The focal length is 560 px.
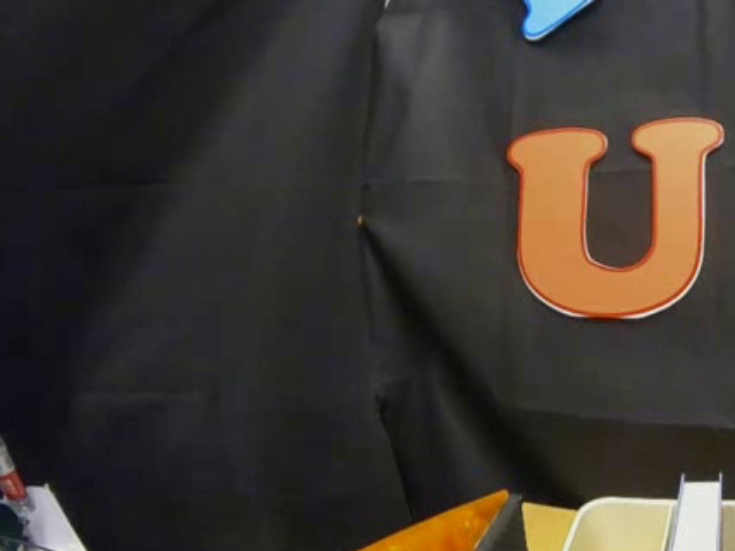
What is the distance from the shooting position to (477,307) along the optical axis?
70.7 cm

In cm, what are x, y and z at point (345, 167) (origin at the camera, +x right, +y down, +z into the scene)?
(-4.0, -16.9, 78.3)

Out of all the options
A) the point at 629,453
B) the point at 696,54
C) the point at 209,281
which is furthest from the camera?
the point at 209,281

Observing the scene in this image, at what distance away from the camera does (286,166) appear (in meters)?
0.747

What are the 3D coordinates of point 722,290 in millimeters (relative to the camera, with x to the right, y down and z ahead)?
(372, 20, 489)

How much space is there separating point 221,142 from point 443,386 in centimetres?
48.5

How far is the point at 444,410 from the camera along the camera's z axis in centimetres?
76.2

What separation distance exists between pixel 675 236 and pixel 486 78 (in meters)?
0.370

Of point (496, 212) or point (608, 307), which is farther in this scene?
point (496, 212)

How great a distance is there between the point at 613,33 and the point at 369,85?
371mm

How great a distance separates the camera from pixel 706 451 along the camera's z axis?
0.517 m

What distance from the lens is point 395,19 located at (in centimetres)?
78.5

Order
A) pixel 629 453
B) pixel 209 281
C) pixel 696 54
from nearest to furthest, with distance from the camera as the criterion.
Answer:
pixel 696 54
pixel 629 453
pixel 209 281

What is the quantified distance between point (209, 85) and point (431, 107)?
1.065ft

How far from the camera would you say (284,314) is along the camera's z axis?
74.3cm

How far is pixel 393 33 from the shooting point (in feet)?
2.565

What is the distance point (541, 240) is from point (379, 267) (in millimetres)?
246

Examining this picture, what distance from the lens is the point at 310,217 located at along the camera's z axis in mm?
762

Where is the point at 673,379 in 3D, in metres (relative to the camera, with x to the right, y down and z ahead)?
(0.337, 0.140, 0.536)

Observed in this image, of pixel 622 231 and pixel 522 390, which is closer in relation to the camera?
pixel 622 231

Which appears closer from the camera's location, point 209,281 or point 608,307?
point 608,307

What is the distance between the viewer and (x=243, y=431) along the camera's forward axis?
2.316 ft

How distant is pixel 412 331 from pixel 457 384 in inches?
4.11
